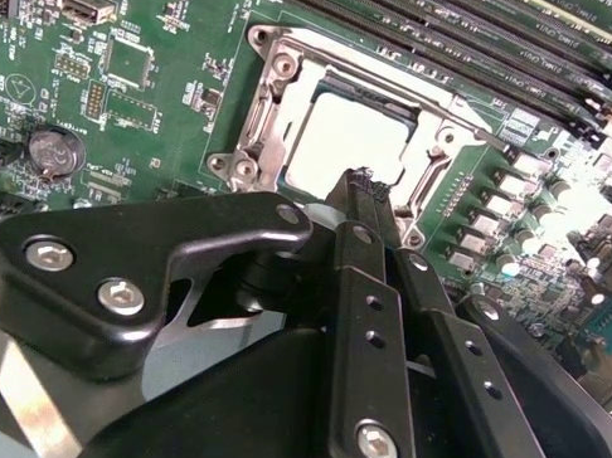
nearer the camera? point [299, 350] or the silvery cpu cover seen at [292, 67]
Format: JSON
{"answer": "point [299, 350]"}

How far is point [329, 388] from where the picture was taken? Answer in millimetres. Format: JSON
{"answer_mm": 71}

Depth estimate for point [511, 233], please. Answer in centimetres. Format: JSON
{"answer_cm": 22.2}

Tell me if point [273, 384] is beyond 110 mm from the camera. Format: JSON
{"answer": false}

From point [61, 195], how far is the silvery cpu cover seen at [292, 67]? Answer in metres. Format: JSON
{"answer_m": 0.125}

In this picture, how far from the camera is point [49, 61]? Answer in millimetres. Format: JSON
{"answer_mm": 200}

